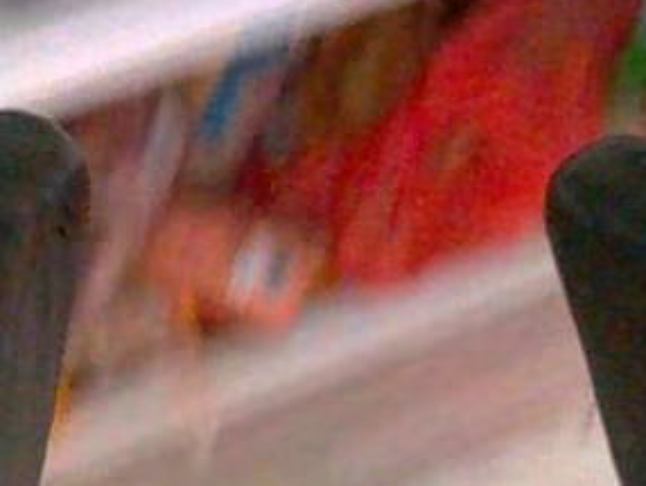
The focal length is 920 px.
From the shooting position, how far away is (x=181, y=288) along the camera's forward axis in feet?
1.341

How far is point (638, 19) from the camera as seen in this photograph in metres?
0.394

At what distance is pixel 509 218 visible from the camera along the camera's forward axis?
1.349 ft

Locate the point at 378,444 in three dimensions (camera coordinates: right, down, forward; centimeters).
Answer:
(3.1, 11.5, 55.4)

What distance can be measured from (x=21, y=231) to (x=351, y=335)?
1.208 feet

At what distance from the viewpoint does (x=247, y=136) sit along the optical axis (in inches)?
16.76

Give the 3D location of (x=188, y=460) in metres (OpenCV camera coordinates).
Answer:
(-0.065, 0.102, 0.452)

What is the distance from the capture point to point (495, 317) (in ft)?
1.545

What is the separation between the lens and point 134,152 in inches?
14.36

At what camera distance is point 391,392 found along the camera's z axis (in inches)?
19.54

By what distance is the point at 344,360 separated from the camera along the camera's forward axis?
1.450 ft

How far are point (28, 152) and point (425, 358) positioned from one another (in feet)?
1.316

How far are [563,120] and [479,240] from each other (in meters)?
0.066

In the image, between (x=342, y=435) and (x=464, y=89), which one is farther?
(x=342, y=435)

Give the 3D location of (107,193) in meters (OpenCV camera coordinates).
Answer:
(-0.087, -0.021, 0.364)

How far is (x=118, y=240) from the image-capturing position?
38.1 centimetres

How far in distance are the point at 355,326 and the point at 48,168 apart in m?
0.356

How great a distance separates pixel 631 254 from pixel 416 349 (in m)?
0.384

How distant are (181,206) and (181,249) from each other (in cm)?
1.9

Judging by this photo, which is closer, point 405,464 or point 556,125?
point 556,125

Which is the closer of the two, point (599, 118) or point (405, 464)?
point (599, 118)
